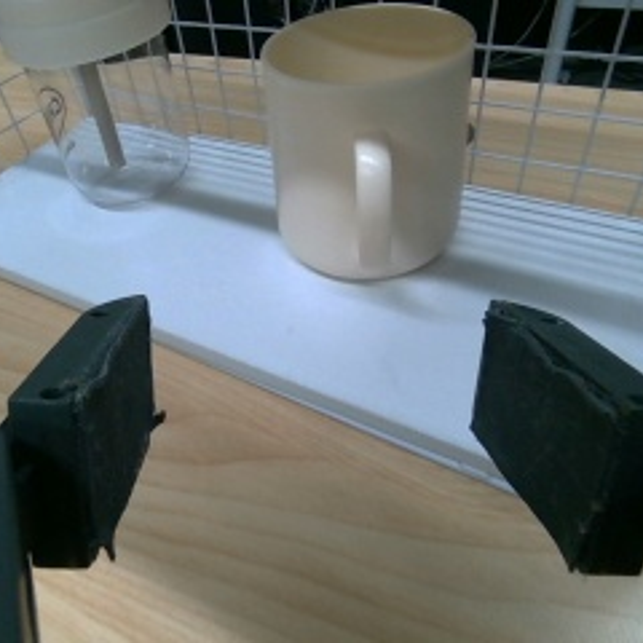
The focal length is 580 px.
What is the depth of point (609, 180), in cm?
31.5
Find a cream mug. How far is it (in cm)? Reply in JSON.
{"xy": [368, 65], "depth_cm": 25.8}
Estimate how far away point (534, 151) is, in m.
0.344
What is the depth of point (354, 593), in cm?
18.5
